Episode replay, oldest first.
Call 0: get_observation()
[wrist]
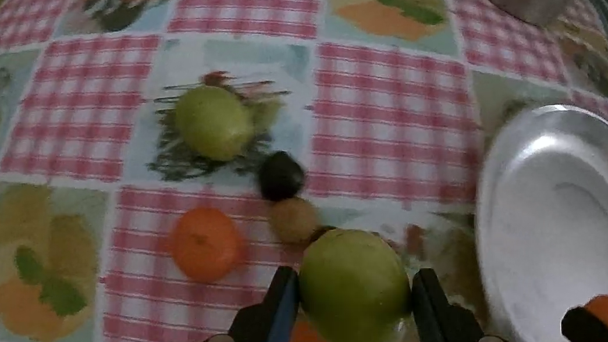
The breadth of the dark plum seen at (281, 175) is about 2.7 centimetres.
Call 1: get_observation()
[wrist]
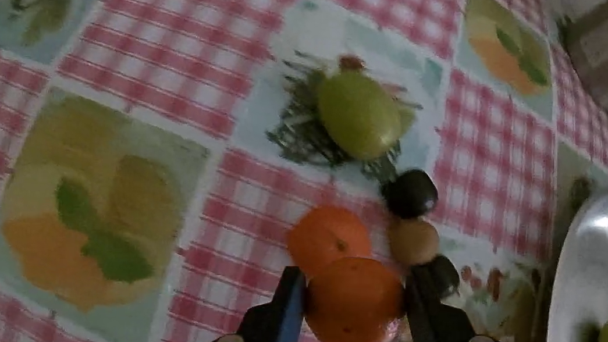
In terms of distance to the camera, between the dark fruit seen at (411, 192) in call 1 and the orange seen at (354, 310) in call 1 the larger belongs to the dark fruit.
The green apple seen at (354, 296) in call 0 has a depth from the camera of 10.2 centimetres.
